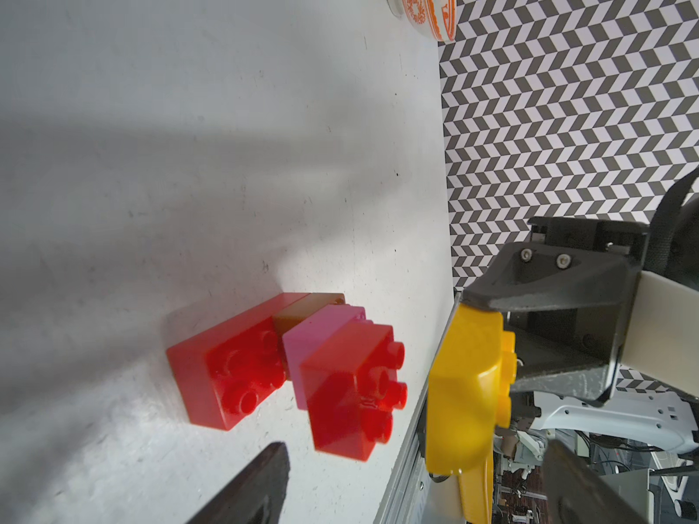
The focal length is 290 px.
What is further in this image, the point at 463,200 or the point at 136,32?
the point at 463,200

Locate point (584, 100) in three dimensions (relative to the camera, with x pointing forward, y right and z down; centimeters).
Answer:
(46.8, 41.2, -26.7)

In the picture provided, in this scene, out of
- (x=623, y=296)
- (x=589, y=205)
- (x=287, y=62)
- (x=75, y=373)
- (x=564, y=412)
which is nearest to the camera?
(x=75, y=373)

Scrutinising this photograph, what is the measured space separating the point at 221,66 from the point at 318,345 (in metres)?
0.120

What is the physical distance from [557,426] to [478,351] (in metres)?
0.372

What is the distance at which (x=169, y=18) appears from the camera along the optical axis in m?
0.124

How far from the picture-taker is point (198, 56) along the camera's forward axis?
13.3cm

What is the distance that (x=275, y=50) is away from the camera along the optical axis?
172 mm

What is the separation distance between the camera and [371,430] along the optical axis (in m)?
0.092

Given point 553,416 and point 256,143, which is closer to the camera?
point 256,143

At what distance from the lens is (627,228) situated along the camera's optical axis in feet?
0.430

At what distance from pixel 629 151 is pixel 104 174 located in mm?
678

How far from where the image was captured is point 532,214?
1.806ft

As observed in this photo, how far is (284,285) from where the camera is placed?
0.173 metres

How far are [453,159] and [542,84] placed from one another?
0.193m

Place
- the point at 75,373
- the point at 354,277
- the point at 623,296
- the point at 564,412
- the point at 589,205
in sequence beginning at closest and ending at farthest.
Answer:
1. the point at 75,373
2. the point at 623,296
3. the point at 354,277
4. the point at 564,412
5. the point at 589,205

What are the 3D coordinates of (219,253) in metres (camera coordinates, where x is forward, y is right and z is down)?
(0.138, -0.054, -0.002)

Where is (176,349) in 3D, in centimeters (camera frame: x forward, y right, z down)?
(11.7, -6.1, 3.0)

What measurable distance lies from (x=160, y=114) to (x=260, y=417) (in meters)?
0.131

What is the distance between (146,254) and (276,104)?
101 millimetres

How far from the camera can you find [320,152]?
20.6 cm

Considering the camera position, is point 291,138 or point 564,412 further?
point 564,412

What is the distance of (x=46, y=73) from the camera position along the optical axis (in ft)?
0.312
